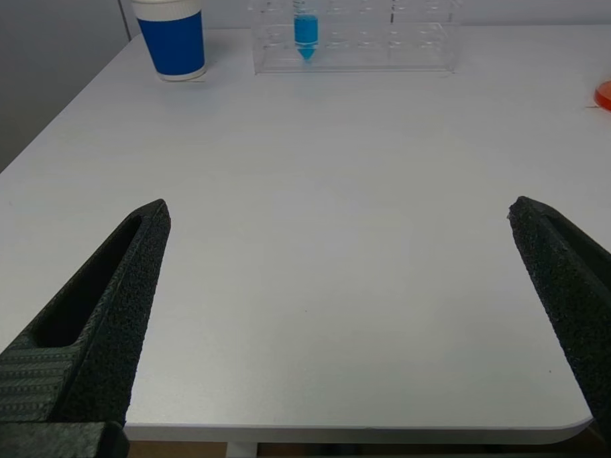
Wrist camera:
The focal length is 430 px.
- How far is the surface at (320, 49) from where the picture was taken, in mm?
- around 524 mm
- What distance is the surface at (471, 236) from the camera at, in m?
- around 0.300 m
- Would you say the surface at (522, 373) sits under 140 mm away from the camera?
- no
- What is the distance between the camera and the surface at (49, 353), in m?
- around 0.072 m
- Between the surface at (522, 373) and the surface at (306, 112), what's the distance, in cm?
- around 31.1 cm
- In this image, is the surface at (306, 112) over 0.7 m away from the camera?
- no
